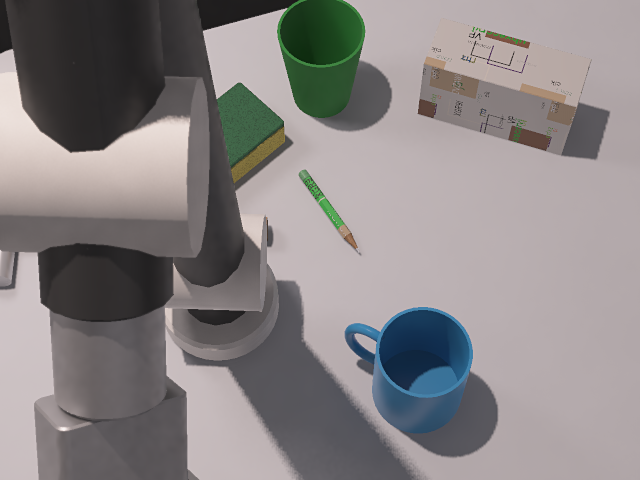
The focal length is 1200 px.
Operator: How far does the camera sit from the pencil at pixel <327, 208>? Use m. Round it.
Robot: about 1.3 metres
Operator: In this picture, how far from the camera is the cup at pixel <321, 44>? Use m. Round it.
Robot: about 1.3 metres
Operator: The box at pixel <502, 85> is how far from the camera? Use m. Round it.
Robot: about 1.2 metres
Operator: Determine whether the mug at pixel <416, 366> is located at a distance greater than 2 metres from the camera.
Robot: no
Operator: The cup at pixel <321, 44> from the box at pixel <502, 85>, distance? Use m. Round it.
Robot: about 0.2 metres
